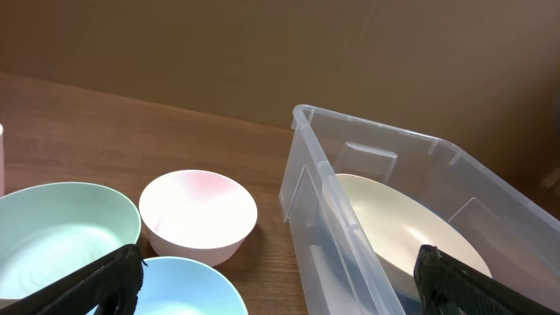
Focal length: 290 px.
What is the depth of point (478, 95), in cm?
67.4
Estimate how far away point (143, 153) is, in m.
0.419
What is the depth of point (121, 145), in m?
0.420
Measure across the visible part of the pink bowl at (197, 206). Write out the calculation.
Real size ≈ 11.3 cm
Edge pixels: (139, 204), (253, 227)
Size in pixels = √((253 − 139)² + (227 − 204)²) = 116 px
